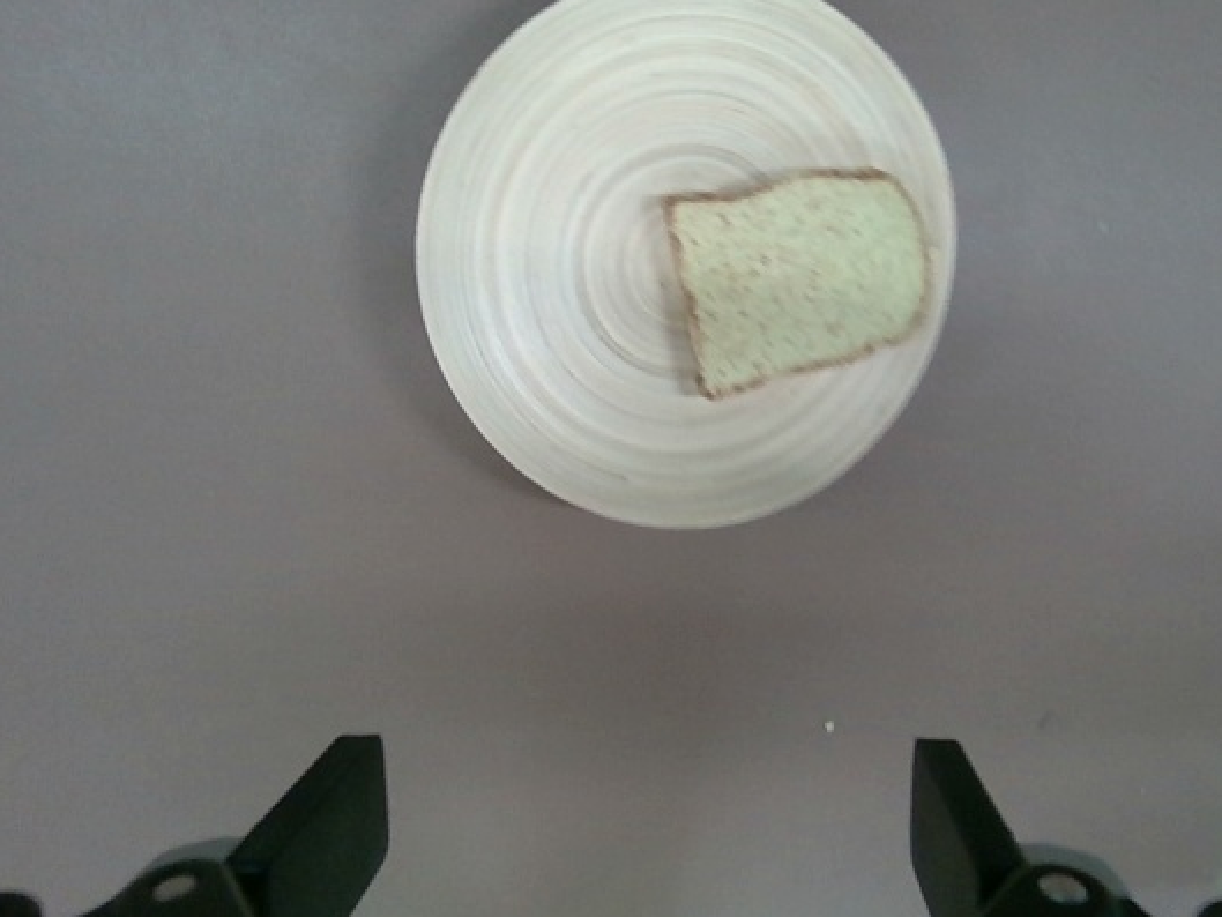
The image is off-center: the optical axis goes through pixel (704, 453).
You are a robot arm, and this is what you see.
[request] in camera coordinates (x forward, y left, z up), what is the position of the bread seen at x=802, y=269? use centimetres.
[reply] 51.0, -5.6, 10.5
